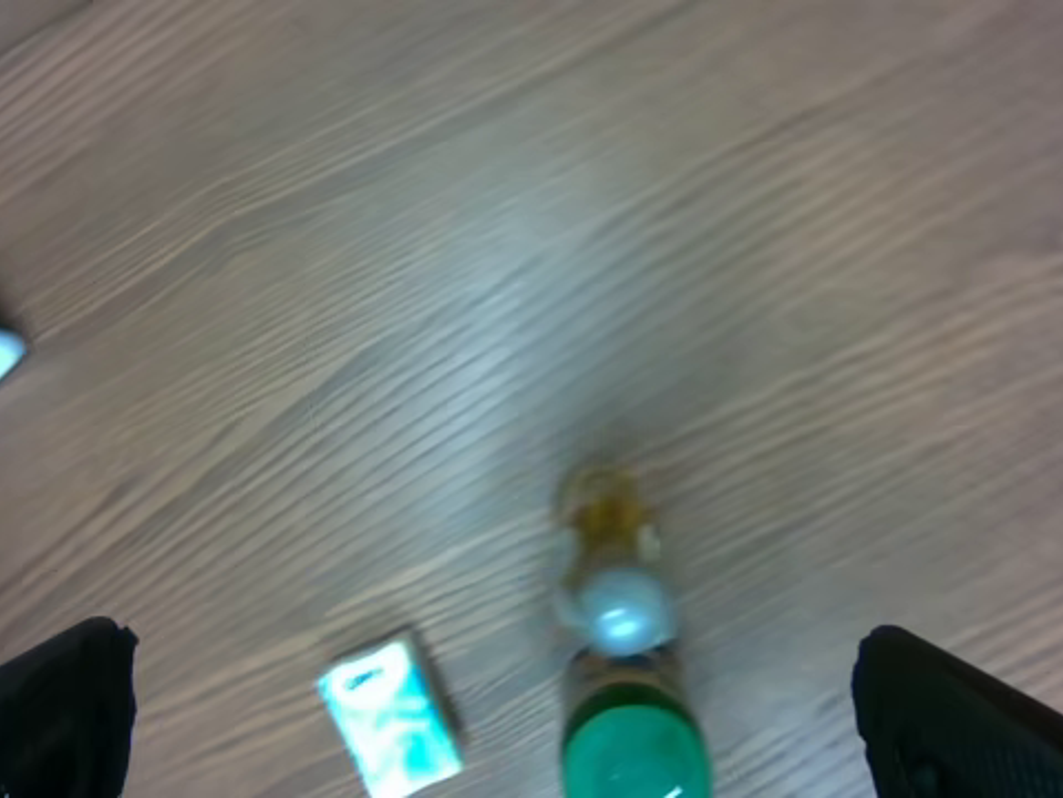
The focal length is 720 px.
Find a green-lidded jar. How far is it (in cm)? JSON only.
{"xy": [634, 745], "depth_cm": 30.7}
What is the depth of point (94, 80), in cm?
40.7
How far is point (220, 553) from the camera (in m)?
0.405
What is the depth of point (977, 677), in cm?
7.4
